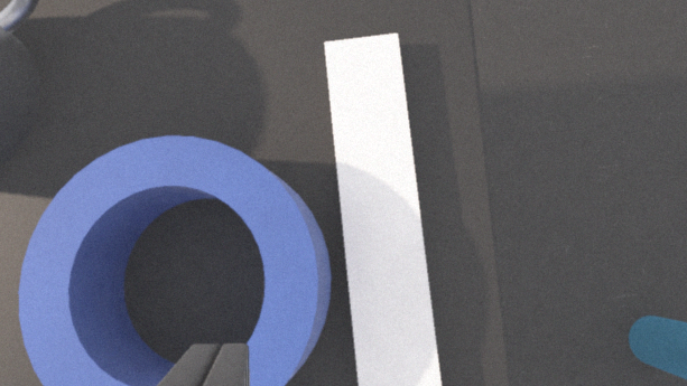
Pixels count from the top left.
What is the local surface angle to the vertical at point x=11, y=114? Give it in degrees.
5
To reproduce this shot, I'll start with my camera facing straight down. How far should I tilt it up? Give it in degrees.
8
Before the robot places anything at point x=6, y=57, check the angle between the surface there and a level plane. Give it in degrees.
86
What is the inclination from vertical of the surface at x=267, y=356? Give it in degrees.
90
